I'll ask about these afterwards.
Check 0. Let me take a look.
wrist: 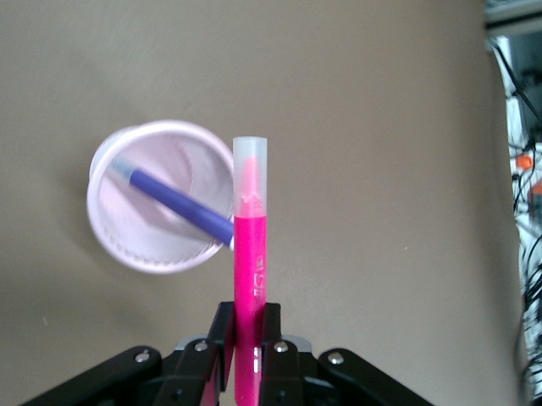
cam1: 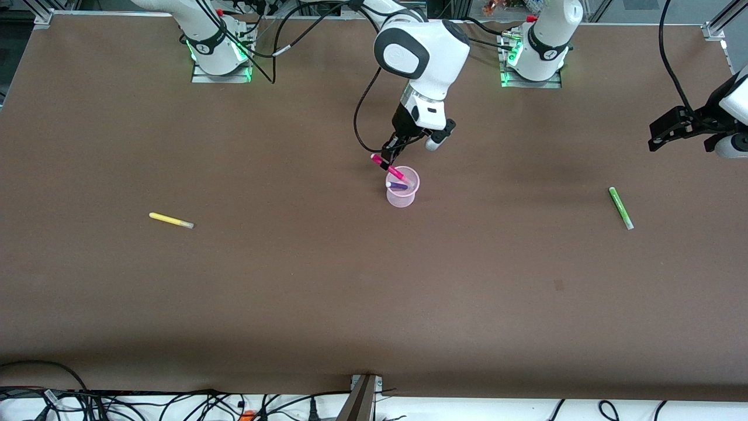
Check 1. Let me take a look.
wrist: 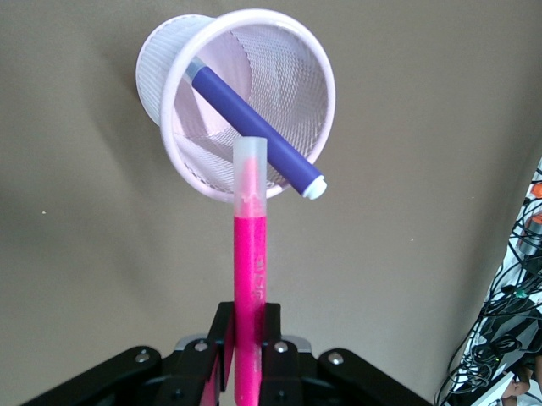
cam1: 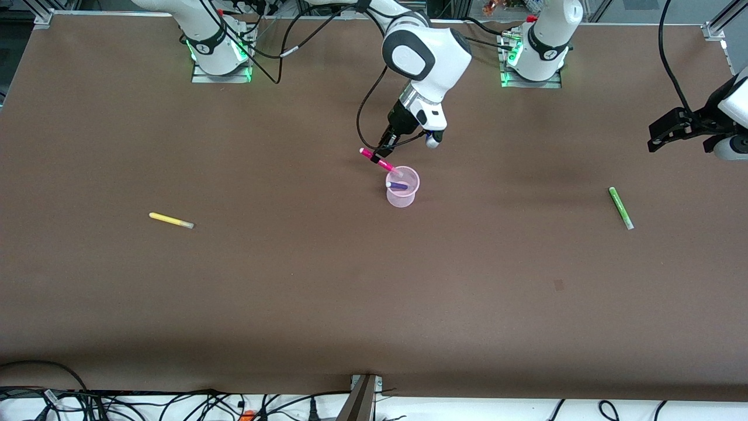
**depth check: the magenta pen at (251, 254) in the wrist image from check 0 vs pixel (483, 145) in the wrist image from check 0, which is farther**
Pixel (483, 145) in the wrist image from check 0

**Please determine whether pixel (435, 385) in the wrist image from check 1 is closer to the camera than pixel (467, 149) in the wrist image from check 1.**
Nope

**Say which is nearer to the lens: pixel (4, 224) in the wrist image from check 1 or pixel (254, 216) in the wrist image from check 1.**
Pixel (254, 216) in the wrist image from check 1

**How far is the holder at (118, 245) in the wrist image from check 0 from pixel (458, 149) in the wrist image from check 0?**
20.3 in

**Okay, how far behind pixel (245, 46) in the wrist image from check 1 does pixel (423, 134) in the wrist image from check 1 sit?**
6.1 in

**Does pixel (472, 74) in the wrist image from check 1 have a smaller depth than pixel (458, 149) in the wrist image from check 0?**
Yep

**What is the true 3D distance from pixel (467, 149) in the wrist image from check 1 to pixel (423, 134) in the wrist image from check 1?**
4.3 in

